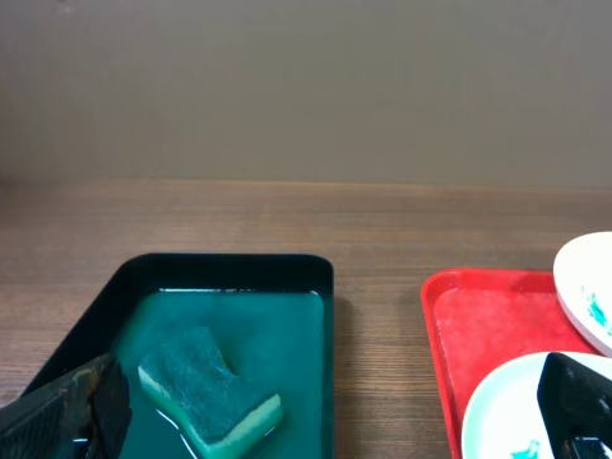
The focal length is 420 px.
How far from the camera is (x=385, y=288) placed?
1.290 feet

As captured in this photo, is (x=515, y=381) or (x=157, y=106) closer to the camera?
(x=515, y=381)

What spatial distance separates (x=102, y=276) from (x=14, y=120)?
34.8 centimetres

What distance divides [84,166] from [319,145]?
356 millimetres

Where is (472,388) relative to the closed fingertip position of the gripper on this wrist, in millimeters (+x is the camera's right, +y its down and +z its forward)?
(114, 81, 194)

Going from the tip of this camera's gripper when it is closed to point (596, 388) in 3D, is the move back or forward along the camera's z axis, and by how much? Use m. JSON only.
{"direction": "back", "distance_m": 0.023}

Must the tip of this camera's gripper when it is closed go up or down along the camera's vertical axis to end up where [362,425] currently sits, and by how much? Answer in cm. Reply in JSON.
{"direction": "down", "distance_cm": 9.5}

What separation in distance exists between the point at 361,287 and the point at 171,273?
17.8 cm

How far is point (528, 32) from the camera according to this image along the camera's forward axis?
490 mm

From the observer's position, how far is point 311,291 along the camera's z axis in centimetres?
38.2

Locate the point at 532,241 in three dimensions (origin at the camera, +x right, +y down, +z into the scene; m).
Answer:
(0.262, 0.014, 0.460)

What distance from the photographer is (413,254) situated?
445 mm

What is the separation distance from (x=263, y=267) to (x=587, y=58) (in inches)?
19.02

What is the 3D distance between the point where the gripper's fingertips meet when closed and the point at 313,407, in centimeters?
20.5

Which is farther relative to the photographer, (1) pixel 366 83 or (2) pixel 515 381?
(1) pixel 366 83

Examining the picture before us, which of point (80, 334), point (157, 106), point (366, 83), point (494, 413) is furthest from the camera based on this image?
point (157, 106)

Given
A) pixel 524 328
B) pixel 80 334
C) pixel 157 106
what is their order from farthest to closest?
pixel 157 106, pixel 524 328, pixel 80 334

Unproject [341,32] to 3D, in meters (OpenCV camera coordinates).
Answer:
(0.044, -0.245, 0.513)

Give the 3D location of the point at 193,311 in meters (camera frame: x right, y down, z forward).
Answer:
(-0.098, 0.072, 0.371)

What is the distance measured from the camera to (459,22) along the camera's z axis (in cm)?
49.2

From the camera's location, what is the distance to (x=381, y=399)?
0.29 metres

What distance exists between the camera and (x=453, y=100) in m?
0.54

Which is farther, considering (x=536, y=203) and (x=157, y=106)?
(x=157, y=106)

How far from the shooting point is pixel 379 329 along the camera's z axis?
347 millimetres

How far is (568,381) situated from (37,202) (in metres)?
0.66

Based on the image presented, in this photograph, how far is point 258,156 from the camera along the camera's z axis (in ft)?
2.00

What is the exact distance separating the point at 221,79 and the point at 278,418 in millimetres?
447
